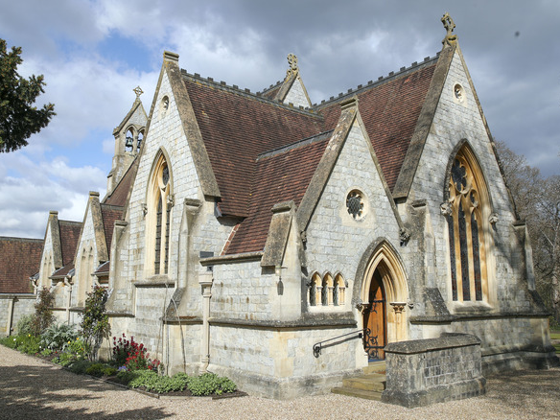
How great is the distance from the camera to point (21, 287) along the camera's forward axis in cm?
3000

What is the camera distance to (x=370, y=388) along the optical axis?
1130 cm

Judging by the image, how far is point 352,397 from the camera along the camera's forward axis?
11.2 metres

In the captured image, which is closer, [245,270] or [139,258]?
[245,270]

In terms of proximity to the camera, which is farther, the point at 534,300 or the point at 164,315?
the point at 534,300

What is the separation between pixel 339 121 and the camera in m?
13.4

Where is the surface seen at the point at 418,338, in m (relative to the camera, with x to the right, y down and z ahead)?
(3.83, 3.54, 13.30)

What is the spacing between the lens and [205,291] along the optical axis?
42.6ft

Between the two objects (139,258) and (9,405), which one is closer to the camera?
(9,405)

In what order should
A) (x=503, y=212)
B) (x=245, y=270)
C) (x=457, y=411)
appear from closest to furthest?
(x=457, y=411), (x=245, y=270), (x=503, y=212)

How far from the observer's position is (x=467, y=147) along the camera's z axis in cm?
1725

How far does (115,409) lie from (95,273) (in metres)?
10.9

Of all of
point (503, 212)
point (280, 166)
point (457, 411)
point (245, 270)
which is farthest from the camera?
point (503, 212)

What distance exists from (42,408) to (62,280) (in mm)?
15301

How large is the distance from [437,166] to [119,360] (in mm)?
12270

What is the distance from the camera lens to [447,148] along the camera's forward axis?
646 inches

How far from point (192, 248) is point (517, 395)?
358 inches

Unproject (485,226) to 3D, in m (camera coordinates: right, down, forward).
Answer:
(7.40, 0.60, 17.34)

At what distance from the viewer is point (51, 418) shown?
9.52 m

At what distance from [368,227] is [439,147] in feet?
16.0

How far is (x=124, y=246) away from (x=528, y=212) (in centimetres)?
3112

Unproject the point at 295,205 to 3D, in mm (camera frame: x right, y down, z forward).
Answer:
(403, -113, 12275)

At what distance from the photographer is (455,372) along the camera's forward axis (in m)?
11.3
